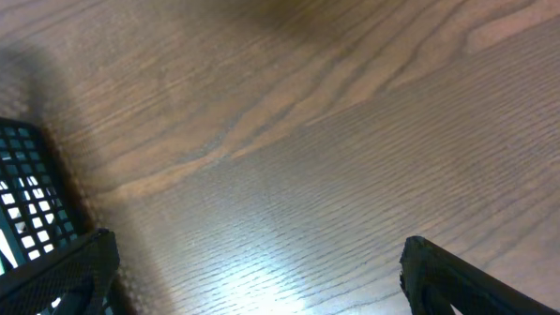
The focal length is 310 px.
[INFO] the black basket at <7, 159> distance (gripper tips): 25 cm
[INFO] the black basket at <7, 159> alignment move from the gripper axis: 20 cm to the left, 4 cm down
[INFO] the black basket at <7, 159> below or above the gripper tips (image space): above
